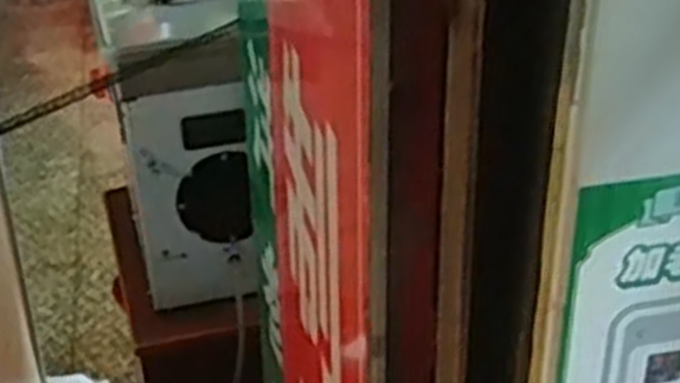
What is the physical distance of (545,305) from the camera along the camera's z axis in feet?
1.588

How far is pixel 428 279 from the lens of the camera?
53.2 cm

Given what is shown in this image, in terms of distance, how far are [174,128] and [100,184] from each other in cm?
145.7

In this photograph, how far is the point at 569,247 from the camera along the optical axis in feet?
1.520

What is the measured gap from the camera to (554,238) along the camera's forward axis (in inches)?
18.27

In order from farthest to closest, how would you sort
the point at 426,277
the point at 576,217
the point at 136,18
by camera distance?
the point at 136,18, the point at 426,277, the point at 576,217

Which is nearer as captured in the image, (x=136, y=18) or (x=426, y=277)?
(x=426, y=277)

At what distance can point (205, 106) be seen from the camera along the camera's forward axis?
4.373 ft

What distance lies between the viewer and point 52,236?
8.382 feet

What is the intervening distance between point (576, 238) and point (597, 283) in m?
0.030

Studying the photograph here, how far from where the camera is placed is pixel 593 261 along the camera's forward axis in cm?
47.0

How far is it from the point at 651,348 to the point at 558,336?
2.17 inches

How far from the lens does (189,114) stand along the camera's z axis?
1.346 meters

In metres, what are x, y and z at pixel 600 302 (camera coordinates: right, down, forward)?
(0.124, 0.054, 0.485)

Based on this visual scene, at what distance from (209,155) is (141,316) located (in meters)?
0.309

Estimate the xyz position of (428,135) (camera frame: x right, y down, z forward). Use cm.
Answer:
(4.3, -2.7, 48.9)

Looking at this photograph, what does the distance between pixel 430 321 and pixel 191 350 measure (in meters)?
1.030

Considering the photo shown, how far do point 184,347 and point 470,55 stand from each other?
3.836ft

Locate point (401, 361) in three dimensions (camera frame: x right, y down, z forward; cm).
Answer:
(3.4, 9.5, 55.9)

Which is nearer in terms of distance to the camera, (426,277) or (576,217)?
(576,217)

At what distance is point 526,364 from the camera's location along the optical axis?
1.669 ft

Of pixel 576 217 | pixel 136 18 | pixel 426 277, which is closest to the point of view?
pixel 576 217

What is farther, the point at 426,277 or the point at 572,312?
the point at 426,277
